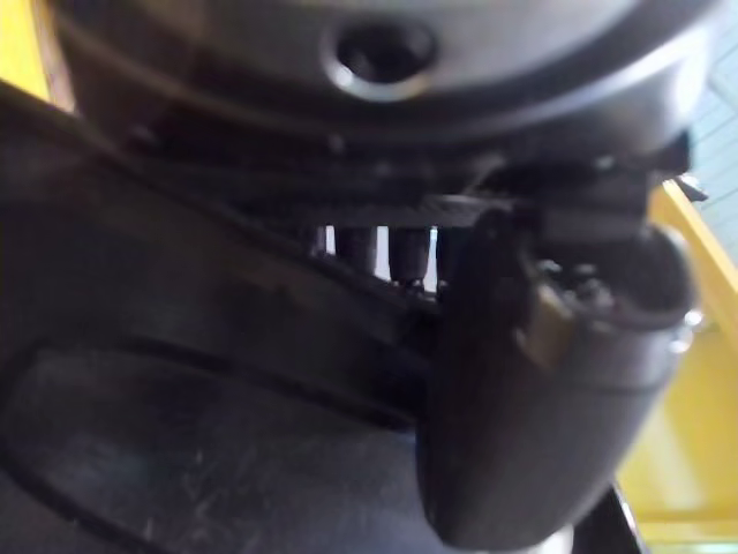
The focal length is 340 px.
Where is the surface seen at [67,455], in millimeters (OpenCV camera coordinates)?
(-68, 34, 74)

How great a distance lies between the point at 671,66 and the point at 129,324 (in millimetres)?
107

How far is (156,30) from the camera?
0.04m

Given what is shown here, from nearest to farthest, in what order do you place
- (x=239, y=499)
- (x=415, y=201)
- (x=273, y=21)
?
1. (x=273, y=21)
2. (x=415, y=201)
3. (x=239, y=499)

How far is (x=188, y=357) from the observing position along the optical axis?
0.269 ft

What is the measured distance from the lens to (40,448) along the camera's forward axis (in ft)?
0.24

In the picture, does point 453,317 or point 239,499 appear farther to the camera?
point 239,499

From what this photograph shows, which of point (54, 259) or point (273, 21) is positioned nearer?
point (273, 21)

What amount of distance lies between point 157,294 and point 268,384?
0.03 meters

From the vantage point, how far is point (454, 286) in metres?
0.06

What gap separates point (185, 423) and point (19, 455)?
0.03 metres

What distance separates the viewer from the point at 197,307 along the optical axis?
0.253 feet

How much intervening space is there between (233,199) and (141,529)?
0.07 metres

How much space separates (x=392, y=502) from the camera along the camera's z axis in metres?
0.09

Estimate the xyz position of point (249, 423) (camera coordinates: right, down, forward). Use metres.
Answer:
(-0.033, 0.031, 0.084)

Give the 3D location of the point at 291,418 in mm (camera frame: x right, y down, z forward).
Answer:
(-23, 30, 86)

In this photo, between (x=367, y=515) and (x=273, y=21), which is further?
(x=367, y=515)

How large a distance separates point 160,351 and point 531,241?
0.272 ft

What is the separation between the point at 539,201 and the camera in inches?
2.02

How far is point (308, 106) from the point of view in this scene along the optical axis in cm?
4.5

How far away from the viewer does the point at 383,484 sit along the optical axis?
0.282ft

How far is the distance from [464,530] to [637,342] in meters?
0.05

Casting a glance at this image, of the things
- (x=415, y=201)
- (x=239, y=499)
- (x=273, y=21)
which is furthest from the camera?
(x=239, y=499)
